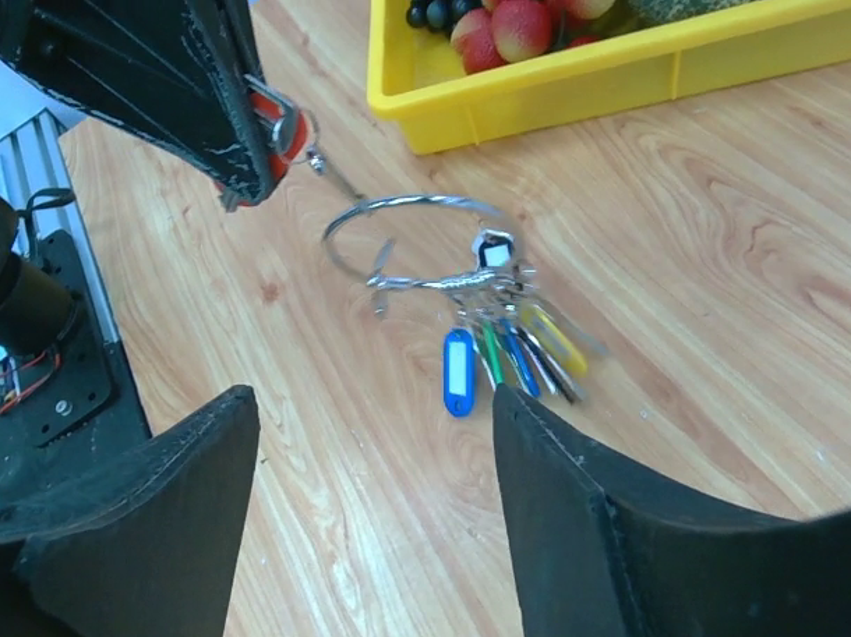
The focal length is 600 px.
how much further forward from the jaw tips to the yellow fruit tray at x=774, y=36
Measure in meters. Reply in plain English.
In the pointing direction, the distance still to close between the jaws and the yellow fruit tray at x=774, y=36 is 0.261 m.
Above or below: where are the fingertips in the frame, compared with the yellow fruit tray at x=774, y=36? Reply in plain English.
In the frame, the fingertips are below the yellow fruit tray at x=774, y=36.
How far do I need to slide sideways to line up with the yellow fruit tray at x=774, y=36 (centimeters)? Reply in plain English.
Measured sideways from the fingers, the position of the yellow fruit tray at x=774, y=36 is 23.1 cm right.
